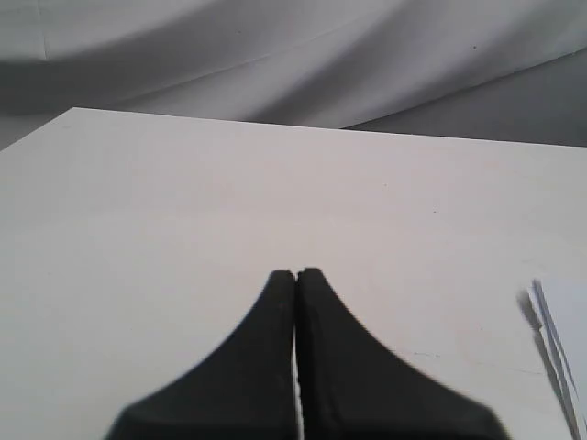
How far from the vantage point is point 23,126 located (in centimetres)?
94.0

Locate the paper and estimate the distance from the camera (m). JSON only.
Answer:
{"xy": [561, 340], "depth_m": 0.333}

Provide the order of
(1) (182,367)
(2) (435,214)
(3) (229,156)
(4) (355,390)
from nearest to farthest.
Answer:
(4) (355,390) → (1) (182,367) → (2) (435,214) → (3) (229,156)

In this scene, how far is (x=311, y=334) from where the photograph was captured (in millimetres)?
86

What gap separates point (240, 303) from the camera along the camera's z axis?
0.373 meters

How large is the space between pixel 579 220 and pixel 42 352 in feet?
1.709

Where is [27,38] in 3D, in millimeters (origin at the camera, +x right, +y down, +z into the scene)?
(-487, -298, 839)

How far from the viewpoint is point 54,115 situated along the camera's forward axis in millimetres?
923

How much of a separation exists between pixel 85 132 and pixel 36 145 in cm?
6.7

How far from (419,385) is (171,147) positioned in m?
0.595

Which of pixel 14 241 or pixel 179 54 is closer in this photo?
pixel 14 241

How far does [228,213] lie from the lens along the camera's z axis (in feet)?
1.602

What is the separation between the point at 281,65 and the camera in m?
0.855

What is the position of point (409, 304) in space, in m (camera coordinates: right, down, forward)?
(0.098, 0.088, 0.377)

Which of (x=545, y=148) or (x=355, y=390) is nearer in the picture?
(x=355, y=390)

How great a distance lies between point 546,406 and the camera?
301mm

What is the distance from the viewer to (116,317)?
35.9 centimetres

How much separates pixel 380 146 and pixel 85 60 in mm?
592
